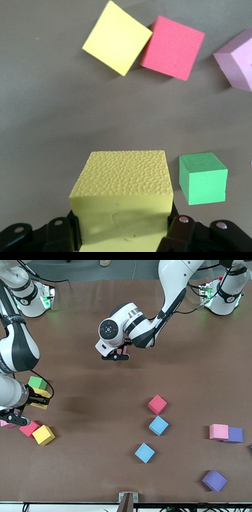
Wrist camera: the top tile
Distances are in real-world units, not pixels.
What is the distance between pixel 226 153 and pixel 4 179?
398mm

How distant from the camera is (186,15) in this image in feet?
0.933

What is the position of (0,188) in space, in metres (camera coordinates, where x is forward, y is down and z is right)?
(0.378, 0.112, -0.226)

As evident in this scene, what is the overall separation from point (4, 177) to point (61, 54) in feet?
0.786

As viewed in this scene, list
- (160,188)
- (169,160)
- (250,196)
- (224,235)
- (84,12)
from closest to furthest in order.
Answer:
(224,235)
(160,188)
(84,12)
(169,160)
(250,196)

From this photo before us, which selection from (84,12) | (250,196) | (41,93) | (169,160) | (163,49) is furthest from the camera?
(250,196)

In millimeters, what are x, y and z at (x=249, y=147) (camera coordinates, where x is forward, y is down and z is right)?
(348, 38, 222)

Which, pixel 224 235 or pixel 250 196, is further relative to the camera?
pixel 250 196

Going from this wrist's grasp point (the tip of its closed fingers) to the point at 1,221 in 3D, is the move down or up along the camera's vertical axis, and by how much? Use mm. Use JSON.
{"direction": "down", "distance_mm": 123}

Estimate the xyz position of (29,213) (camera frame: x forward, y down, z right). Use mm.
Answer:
(396, 168, -183)

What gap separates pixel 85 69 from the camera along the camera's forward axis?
310 millimetres

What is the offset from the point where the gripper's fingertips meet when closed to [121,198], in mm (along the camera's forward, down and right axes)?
(-51, -20, -3)

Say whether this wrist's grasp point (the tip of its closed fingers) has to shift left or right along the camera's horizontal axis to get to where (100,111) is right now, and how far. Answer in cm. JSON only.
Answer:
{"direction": "left", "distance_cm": 4.1}

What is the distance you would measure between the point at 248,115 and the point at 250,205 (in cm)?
19.5

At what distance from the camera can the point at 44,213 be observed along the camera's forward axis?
1.301ft

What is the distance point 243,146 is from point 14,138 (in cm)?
39.4

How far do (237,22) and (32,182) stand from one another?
428 mm

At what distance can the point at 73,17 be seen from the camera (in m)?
0.288

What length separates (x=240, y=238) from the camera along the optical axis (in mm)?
92

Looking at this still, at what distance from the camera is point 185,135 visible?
1.124 ft

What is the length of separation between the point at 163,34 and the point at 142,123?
145mm

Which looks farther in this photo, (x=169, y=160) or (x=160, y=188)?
(x=169, y=160)

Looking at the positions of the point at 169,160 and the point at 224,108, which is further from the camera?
the point at 169,160

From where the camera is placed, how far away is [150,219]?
0.379 feet

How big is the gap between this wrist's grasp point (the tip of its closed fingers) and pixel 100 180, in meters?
0.048

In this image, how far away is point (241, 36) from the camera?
274 millimetres

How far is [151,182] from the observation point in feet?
0.400
